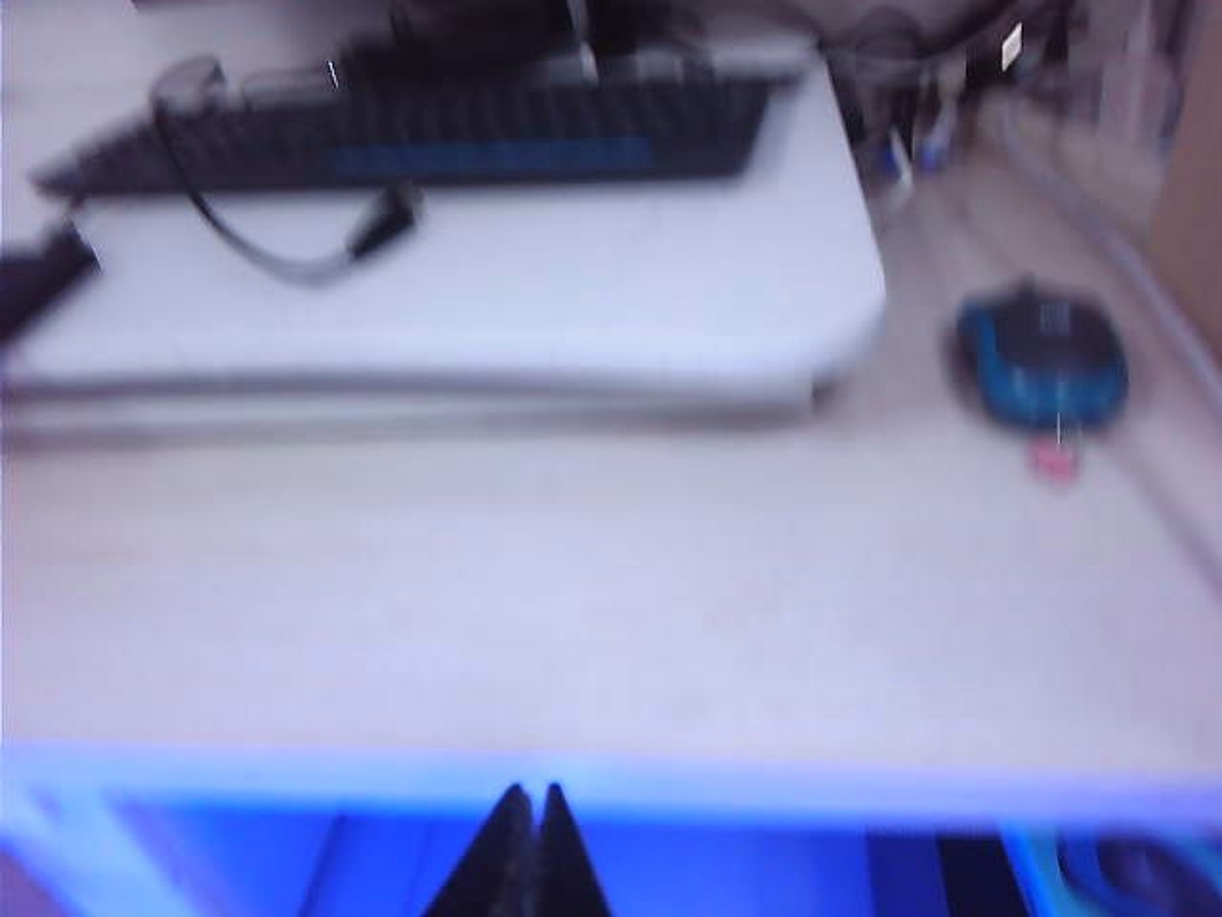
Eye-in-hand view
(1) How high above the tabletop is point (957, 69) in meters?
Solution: 0.041
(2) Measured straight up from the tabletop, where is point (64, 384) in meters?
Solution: 0.042
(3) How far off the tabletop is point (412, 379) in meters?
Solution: 0.038
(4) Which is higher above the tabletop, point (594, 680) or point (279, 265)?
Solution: point (279, 265)
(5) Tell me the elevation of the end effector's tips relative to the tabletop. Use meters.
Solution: 0.143
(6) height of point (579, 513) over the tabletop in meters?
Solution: 0.000
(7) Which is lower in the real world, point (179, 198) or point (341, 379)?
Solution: point (341, 379)
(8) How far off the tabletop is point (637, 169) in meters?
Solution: 0.070
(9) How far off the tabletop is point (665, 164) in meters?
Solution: 0.072
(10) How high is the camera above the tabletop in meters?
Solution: 0.230
